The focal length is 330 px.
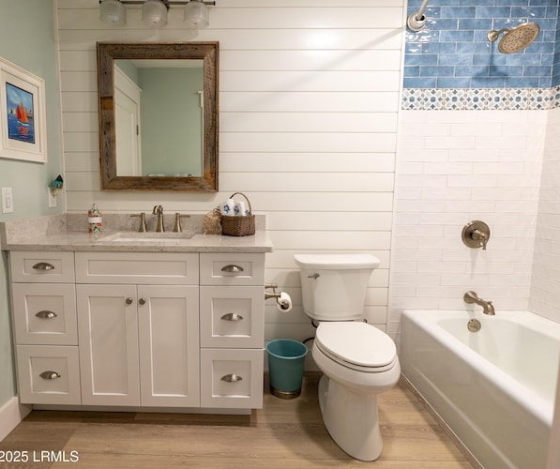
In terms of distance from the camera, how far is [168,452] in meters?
1.51

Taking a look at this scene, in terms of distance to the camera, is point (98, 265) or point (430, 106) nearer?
point (98, 265)

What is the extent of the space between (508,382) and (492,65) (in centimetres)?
177

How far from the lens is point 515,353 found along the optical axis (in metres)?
1.96

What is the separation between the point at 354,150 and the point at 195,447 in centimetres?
180

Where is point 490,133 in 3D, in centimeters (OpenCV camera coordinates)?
(130, -63, 197)

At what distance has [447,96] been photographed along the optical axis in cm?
195

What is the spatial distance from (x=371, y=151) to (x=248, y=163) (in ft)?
2.54

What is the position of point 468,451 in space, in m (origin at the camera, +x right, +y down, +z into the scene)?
(0.87, 0.99, 1.50)

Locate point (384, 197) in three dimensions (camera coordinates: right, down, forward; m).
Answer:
(0.66, -0.24, 2.04)

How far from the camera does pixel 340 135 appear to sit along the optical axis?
6.54 ft

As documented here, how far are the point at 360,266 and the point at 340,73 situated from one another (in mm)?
1168

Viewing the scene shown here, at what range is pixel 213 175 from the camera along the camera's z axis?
6.57ft

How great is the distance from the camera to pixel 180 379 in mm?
1646

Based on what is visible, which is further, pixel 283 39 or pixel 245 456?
pixel 283 39

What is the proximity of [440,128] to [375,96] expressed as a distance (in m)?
0.45

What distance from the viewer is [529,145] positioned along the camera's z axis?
1.98 meters

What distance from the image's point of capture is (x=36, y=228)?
1.74m

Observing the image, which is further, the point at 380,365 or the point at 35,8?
the point at 35,8

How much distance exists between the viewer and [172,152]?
1996 mm

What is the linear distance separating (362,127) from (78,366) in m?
2.02
